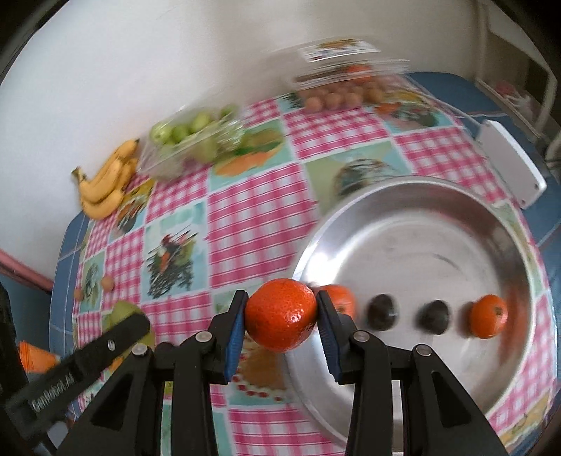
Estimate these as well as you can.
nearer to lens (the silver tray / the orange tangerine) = The orange tangerine.
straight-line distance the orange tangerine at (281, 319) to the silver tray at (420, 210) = 16 cm.
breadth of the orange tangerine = 4 cm.
